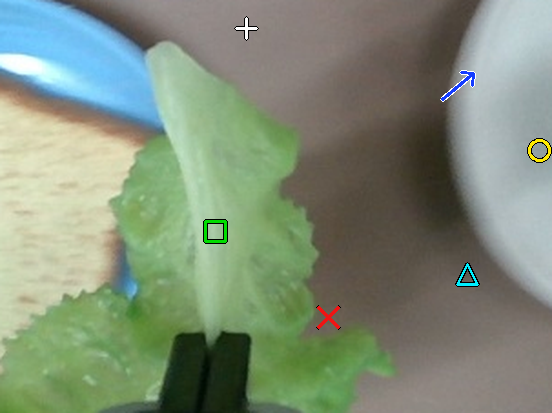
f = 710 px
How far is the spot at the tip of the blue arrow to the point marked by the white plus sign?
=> Around 10.0cm.
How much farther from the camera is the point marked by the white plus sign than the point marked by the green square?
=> The gap is 14.2cm.
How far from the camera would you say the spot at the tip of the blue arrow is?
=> Maybe 29.7cm.
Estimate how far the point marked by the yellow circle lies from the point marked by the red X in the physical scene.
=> Roughly 12.9cm in a straight line.
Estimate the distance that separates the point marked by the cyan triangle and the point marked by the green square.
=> Close to 21.2cm.
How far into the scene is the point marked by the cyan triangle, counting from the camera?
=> Its depth is about 34.6cm.
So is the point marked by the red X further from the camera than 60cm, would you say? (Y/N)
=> N
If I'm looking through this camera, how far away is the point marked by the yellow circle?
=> Depth: 31.3cm.
